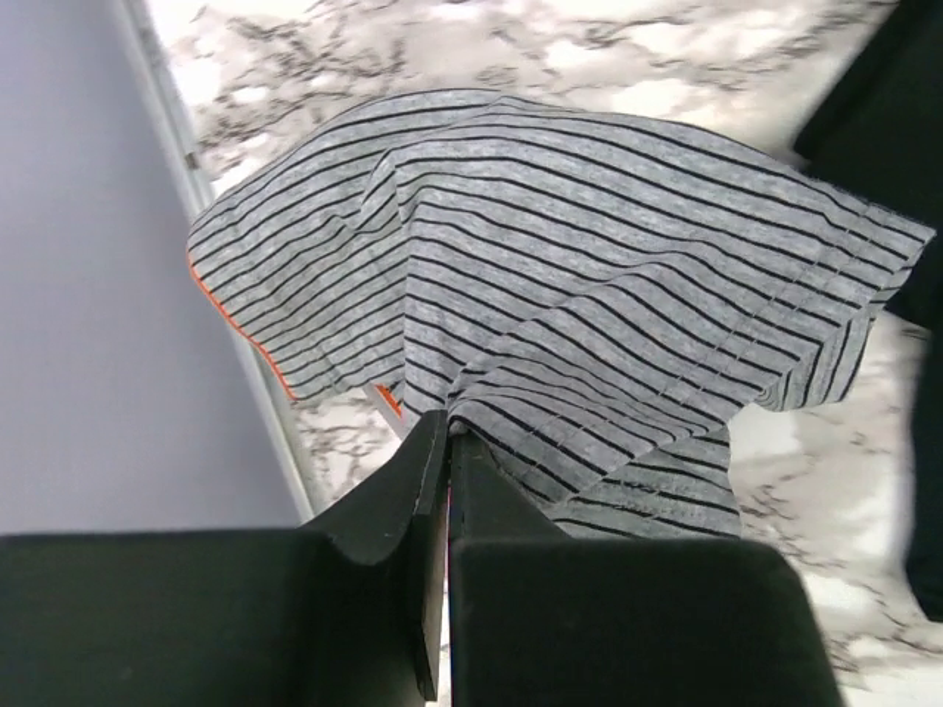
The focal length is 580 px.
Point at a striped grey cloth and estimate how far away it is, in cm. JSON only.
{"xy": [591, 283], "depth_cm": 18.1}
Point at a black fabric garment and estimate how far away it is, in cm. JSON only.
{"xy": [873, 140], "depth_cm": 16.3}
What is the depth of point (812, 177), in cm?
17.1
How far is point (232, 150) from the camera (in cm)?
25.0
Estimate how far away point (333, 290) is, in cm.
21.2
